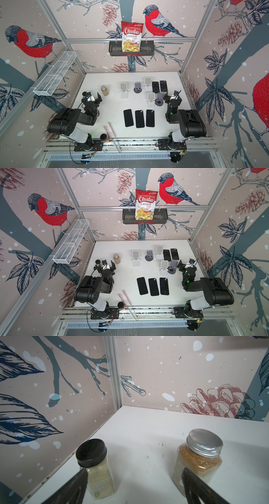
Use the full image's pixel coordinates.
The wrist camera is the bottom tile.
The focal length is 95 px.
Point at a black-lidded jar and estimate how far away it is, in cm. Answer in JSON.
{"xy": [96, 466], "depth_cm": 13.9}
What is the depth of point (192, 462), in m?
0.14
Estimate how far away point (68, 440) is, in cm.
32.2
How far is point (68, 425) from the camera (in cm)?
31.5
